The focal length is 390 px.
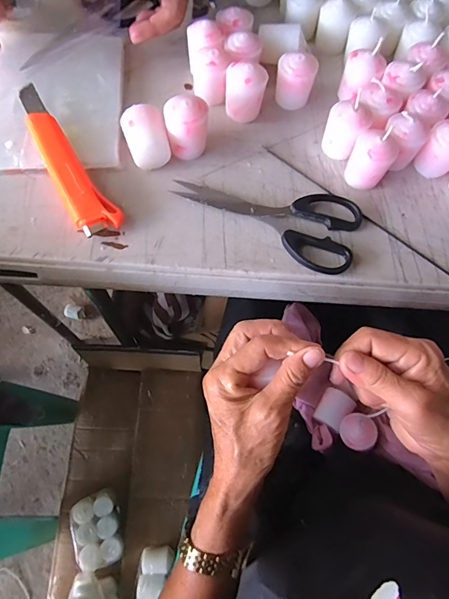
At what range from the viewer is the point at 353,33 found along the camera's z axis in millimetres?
422

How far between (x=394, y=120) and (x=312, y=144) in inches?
3.00

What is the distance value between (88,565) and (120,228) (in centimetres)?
60.5

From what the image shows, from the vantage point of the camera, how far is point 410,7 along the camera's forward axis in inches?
16.83

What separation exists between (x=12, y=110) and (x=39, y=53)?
7.9 centimetres

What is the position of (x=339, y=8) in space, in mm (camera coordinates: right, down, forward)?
(121, -306, 414)

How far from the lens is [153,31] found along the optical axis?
1.275ft

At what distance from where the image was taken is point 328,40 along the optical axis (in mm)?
438

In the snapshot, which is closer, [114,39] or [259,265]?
[259,265]

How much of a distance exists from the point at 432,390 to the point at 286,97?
30.6cm

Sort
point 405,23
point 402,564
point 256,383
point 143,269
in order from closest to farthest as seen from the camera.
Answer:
1. point 402,564
2. point 256,383
3. point 143,269
4. point 405,23

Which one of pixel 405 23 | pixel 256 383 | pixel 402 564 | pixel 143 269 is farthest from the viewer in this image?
pixel 405 23

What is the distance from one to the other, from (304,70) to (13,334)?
3.237 feet

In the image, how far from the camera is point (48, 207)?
1.150 feet

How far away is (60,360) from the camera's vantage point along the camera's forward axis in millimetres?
1037

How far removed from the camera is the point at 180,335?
2.353ft

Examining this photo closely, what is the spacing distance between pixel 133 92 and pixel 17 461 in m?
0.897

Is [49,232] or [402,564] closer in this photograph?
[402,564]

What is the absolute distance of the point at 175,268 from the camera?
13.32 inches

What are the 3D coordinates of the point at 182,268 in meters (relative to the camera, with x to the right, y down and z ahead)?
(-0.036, -0.027, 0.339)

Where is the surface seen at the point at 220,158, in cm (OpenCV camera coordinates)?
(-0.4, -13.8, 38.3)

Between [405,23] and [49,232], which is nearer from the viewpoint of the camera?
[49,232]

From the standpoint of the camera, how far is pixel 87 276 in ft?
1.148
